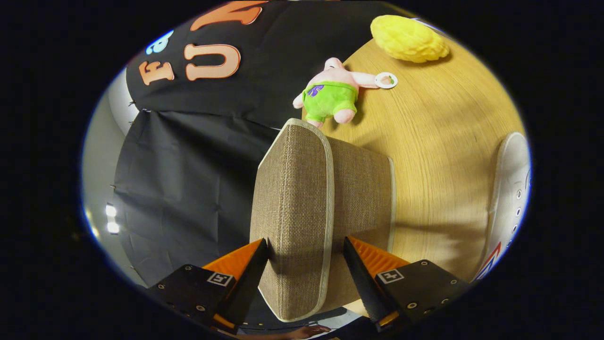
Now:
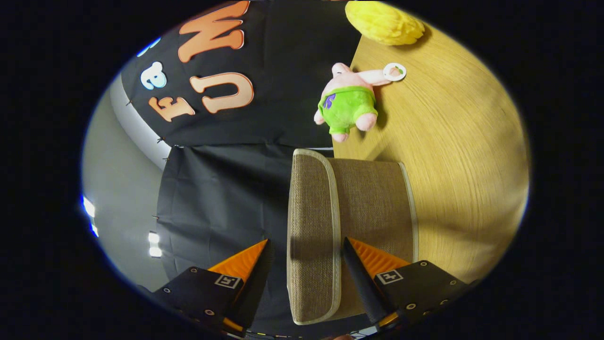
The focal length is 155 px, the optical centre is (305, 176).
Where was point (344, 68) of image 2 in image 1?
[338, 64]
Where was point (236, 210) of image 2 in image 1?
[191, 183]
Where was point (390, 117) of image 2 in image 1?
[365, 117]
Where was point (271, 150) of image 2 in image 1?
[237, 124]
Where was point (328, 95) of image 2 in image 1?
[316, 85]
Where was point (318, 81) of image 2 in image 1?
[306, 68]
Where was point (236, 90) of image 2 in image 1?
[222, 62]
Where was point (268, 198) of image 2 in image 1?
[226, 171]
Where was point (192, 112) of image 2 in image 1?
[171, 77]
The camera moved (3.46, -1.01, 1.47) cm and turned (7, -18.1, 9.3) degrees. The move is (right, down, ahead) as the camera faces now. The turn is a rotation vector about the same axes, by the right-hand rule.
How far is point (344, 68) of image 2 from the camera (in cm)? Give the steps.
Match in image 1: (338, 64)
Lens distortion: too large to triangulate
Depth by eye ~ 33.9 cm
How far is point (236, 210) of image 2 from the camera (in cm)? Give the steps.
Match in image 1: (191, 183)
Lens distortion: too large to triangulate
Depth by eye ~ 83.0 cm
